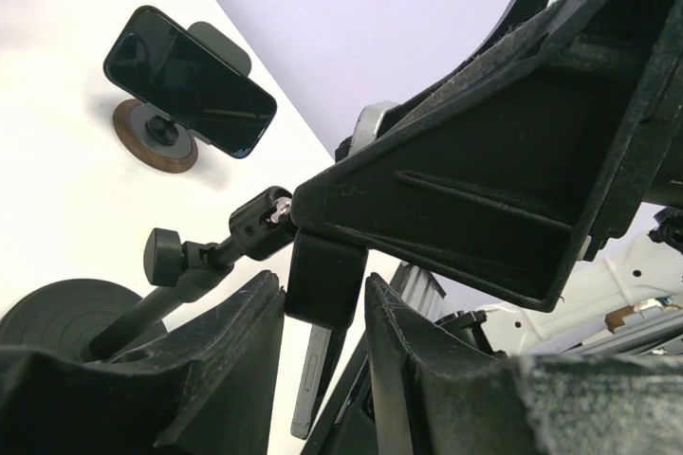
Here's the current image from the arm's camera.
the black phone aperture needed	70 millimetres
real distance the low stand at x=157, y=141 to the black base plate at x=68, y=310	211 millimetres
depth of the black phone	363 millimetres
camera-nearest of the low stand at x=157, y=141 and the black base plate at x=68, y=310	The black base plate
